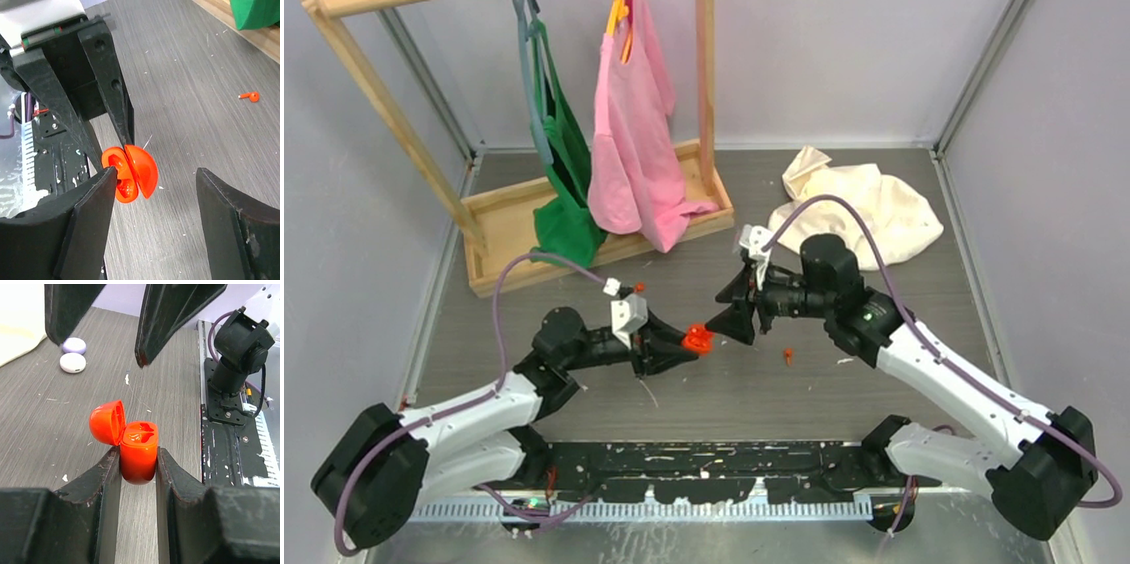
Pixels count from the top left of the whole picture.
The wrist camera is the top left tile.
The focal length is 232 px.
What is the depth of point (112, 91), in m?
0.18
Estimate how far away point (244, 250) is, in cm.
6.5
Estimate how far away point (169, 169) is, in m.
0.38
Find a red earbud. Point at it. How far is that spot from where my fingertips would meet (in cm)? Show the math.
Where the fingertips would meet: at (155, 171), depth ≈ 14.9 cm
Red earbud: at (249, 96), depth ≈ 39.9 cm
Forward = object depth − fingertip depth = 39.9 − 14.9 = 25.0 cm
Right of the fingertips ≈ 15.8 cm
Down from the fingertips ≈ -10.0 cm
Straight-line distance = √(forward² + right² + down²) = √(25.0² + 15.8² + (-10.0)²) = 31.2 cm
